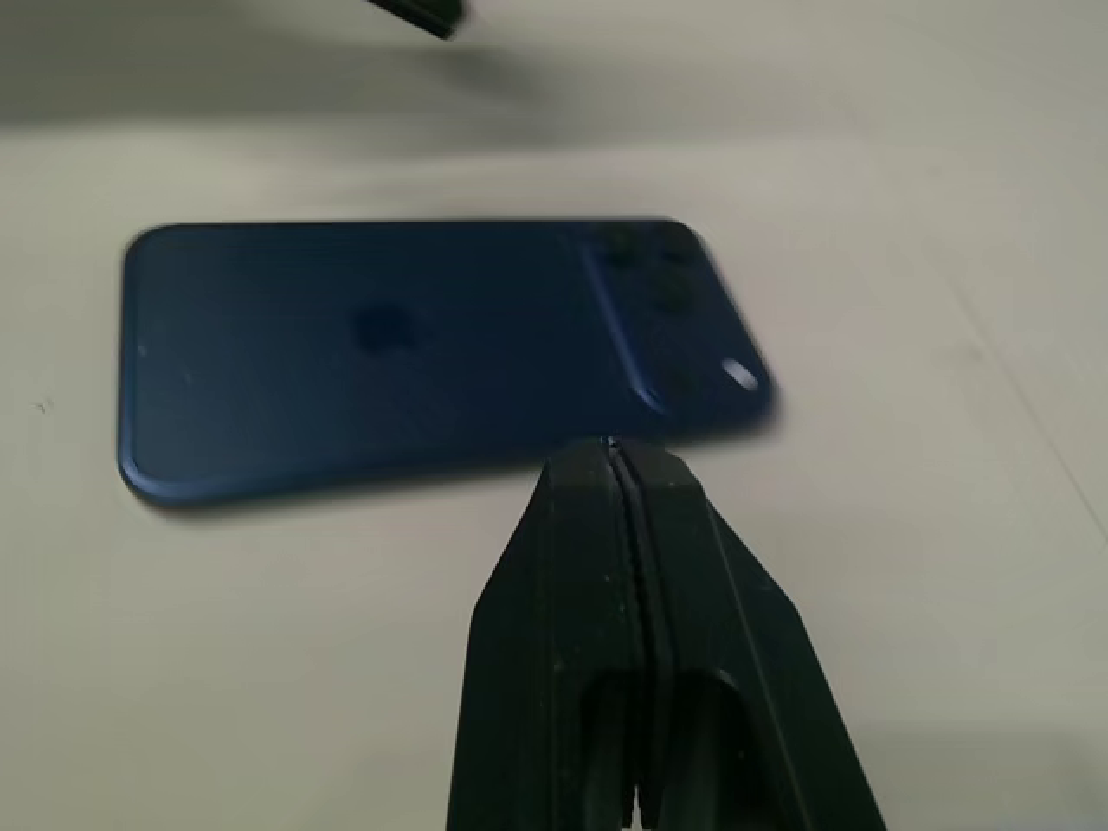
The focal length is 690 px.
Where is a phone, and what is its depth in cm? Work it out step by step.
Position in the image: (610, 345)
Edge pixels: (121, 366), (756, 351)
Apparent size = sqrt((756 - 121)^2 + (366 - 351)^2) = 635 px
Actual size: about 16.9 cm
Depth = focal length * actual size / apparent size = 690 * 16.9 / 635 = 18.4 cm
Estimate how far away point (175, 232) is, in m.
0.174
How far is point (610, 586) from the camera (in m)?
0.064
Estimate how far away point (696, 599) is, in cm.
6.3
